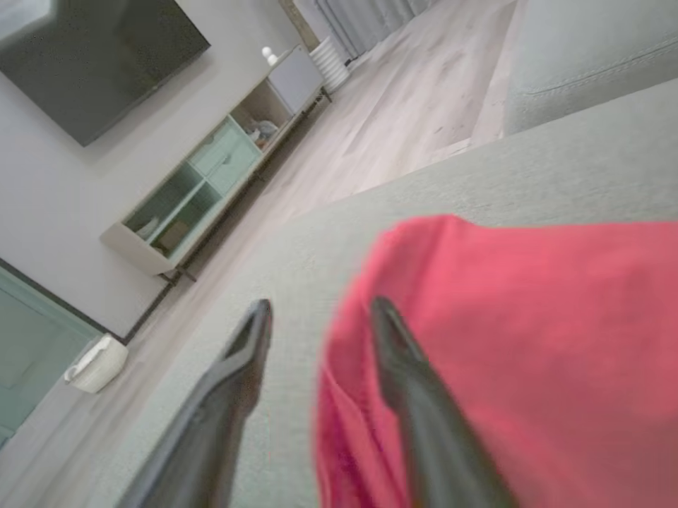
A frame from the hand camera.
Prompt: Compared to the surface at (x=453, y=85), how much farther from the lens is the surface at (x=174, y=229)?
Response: 2 feet farther.

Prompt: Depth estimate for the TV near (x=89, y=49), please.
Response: Close to 6 feet.

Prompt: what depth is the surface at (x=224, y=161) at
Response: 7 feet.

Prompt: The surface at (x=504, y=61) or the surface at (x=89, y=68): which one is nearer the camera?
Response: The surface at (x=504, y=61) is in front.

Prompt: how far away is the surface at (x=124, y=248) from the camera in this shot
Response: 6 feet from the camera.

